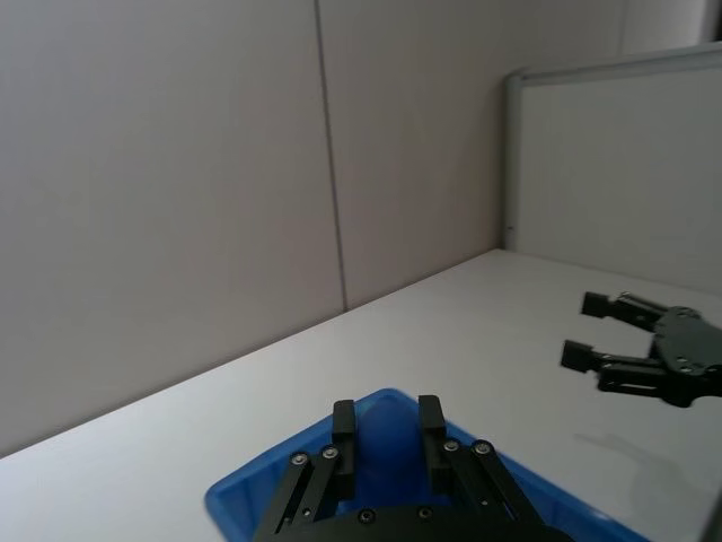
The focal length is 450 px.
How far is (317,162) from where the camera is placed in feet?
2.04

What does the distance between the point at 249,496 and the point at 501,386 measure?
31.6cm

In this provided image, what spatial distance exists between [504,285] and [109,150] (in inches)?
25.13

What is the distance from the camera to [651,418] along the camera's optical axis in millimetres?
444

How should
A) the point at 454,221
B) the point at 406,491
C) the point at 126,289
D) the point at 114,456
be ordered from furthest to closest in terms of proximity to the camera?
the point at 454,221
the point at 126,289
the point at 114,456
the point at 406,491

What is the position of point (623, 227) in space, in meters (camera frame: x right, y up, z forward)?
(0.463, 0.065, 0.785)

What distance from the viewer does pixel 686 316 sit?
0.31 metres

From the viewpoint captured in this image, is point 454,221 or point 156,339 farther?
point 454,221

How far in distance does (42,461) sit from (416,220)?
1.992ft

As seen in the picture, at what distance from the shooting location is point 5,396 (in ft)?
1.38

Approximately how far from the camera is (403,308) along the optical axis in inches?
28.40

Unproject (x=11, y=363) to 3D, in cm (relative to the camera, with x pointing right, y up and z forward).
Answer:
(-33.3, -9.4, 41.8)

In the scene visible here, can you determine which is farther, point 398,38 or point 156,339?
point 398,38

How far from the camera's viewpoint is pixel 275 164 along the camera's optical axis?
1.897 feet

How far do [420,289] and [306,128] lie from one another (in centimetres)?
34.7

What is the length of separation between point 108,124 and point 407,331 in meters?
0.45

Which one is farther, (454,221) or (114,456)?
(454,221)

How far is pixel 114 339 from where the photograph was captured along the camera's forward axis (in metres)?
0.48

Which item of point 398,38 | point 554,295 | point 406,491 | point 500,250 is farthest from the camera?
point 500,250

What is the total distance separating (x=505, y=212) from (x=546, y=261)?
0.13 meters

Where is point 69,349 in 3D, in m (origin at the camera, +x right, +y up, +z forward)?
(-0.300, -0.087, 0.450)

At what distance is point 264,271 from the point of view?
1.958 feet

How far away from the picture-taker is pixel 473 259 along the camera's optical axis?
3.034 ft
